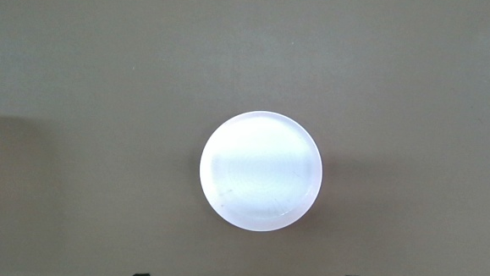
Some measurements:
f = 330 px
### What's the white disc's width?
18.5 centimetres

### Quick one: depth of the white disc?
50.9 centimetres

